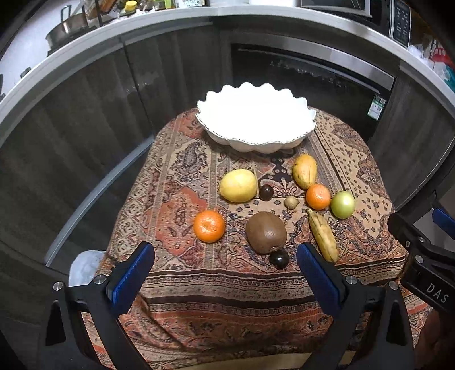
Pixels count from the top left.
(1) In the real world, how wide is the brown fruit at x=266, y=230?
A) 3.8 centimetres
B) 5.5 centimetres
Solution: B
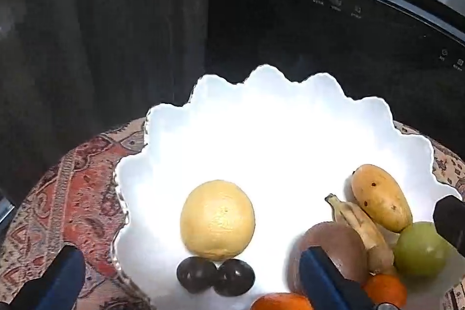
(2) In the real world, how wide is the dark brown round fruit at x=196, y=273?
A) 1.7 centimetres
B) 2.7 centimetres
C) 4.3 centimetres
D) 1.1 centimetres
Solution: B
